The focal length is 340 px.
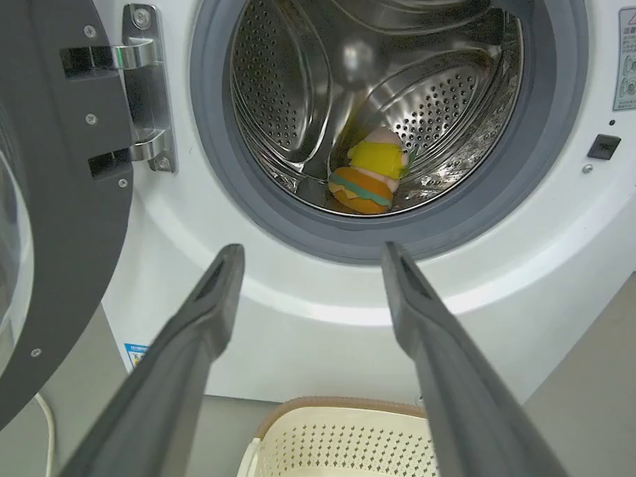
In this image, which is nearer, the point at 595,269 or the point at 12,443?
the point at 595,269

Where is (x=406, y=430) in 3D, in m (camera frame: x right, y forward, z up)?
(0.118, 0.442, -0.256)

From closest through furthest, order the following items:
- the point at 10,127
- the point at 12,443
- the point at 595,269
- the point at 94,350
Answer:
the point at 10,127, the point at 595,269, the point at 12,443, the point at 94,350

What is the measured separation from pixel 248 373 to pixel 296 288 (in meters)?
0.17

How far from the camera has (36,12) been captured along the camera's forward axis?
21.6 centimetres

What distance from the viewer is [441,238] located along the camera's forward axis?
0.38m

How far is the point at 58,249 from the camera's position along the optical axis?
0.27 metres

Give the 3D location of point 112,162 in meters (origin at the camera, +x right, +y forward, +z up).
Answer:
(-0.177, 0.299, 0.065)

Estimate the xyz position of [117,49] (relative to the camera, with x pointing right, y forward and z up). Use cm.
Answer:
(-15.5, 26.9, 14.6)

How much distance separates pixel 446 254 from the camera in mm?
393

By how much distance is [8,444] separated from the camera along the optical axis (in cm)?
46.5

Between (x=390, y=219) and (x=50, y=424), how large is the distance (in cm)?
57.8

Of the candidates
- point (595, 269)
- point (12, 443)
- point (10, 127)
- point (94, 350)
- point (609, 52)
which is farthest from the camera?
point (94, 350)

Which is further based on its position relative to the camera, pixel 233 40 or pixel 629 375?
pixel 629 375

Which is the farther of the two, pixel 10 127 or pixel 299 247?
pixel 299 247

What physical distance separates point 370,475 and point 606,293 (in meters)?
0.39

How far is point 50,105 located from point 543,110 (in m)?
0.40

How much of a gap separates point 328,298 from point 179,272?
0.18 meters

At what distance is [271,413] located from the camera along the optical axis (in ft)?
1.32

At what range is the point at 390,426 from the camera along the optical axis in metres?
0.44

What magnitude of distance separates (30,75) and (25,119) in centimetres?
2.9

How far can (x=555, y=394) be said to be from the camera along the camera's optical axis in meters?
0.62

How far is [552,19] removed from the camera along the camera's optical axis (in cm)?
27.1
